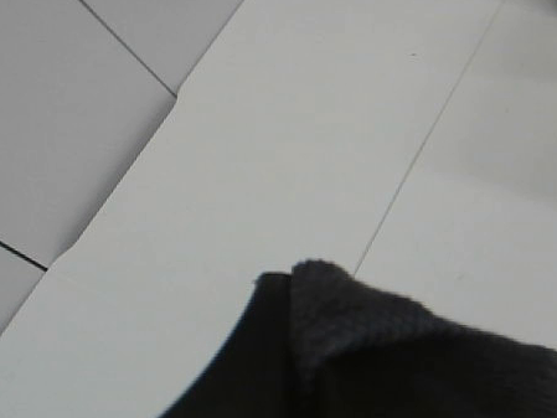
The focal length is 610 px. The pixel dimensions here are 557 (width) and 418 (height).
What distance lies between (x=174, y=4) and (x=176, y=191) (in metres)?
0.403

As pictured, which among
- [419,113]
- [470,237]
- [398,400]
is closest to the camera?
[398,400]

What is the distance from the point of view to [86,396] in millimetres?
892

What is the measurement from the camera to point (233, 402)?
0.250ft

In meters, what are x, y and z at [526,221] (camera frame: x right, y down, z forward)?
(0.269, 0.013, 0.665)

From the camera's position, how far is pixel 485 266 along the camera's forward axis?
66.4 centimetres

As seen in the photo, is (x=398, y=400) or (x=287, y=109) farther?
(x=287, y=109)

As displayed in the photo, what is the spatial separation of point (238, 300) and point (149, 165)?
40.4 centimetres

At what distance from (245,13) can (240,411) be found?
125.2 cm

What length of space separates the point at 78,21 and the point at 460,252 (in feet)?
2.518

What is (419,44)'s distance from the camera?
0.907 m

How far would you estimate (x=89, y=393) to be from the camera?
891mm

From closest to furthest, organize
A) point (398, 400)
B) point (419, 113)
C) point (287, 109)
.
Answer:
point (398, 400) < point (419, 113) < point (287, 109)

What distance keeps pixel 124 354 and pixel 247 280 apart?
0.692ft

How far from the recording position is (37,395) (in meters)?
0.950

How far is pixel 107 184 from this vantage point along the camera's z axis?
45.88 inches

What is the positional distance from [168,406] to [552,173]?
541mm

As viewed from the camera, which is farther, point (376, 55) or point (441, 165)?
point (376, 55)

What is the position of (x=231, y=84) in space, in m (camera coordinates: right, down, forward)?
(-0.088, -0.232, 1.130)

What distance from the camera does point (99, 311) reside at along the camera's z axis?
0.976 meters

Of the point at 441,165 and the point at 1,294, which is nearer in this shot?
the point at 441,165

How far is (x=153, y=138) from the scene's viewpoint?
1.181 m

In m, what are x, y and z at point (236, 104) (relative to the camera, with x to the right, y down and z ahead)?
(-0.076, -0.186, 1.084)
